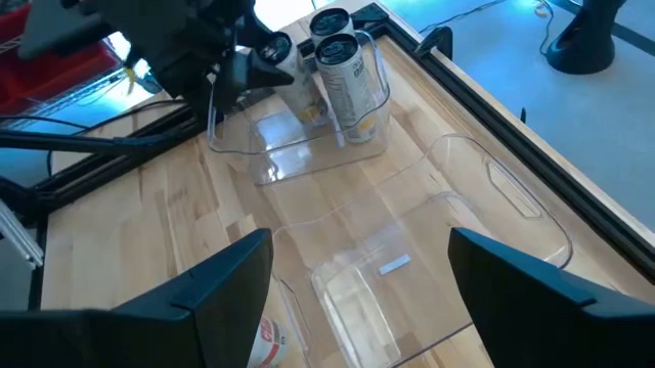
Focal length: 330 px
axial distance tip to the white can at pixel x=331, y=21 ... 0.377 metres.
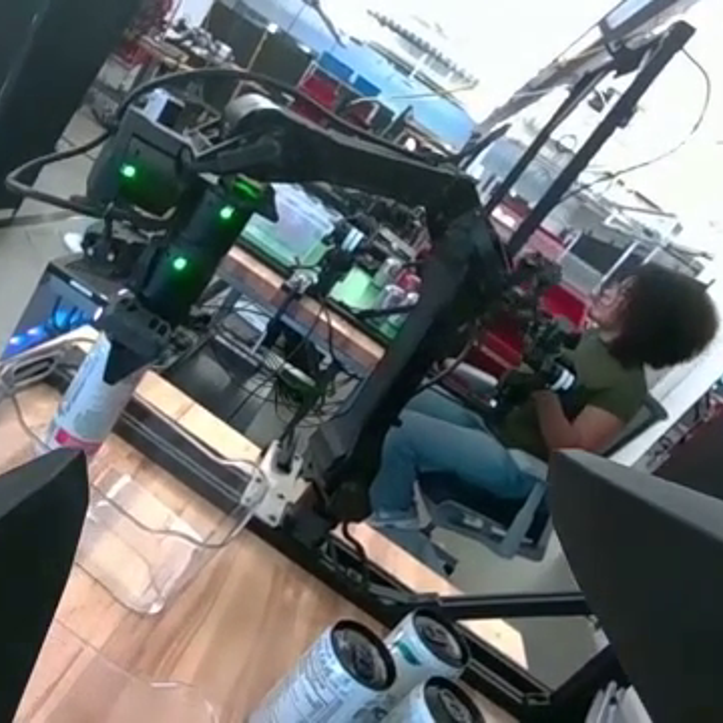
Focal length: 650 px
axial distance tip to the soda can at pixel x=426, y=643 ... 0.296 metres.
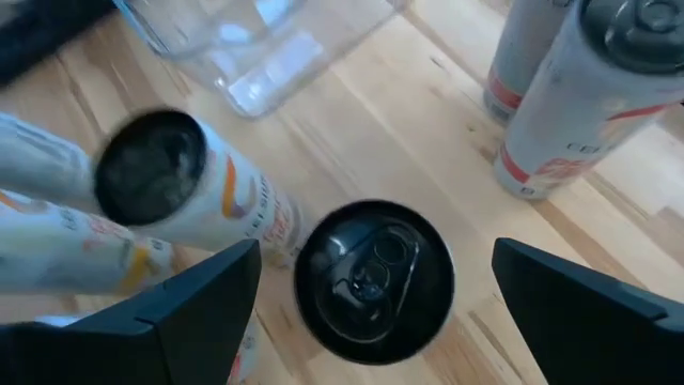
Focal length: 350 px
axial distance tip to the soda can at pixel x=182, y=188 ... 0.039 metres.
